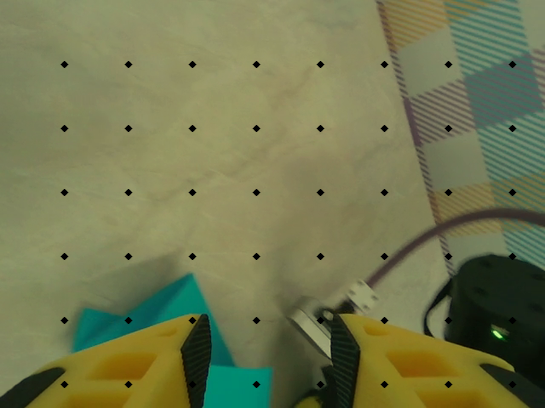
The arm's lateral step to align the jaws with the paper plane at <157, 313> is 6 cm to the left.
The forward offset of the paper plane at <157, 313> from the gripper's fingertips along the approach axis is 6 cm.
